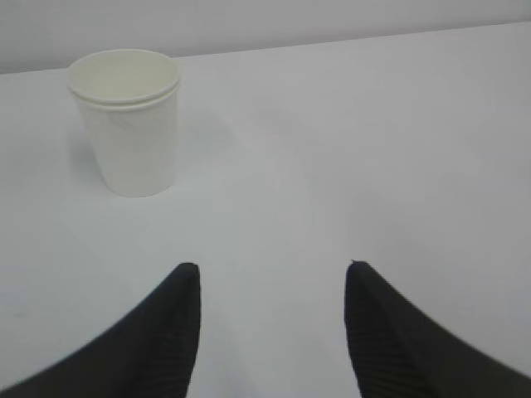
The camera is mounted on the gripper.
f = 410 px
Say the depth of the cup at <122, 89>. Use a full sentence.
Measured from the camera, the cup at <122, 89> is 284 millimeters away.
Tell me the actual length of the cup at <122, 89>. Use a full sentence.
The maximum extent of the cup at <122, 89> is roughly 104 millimeters.
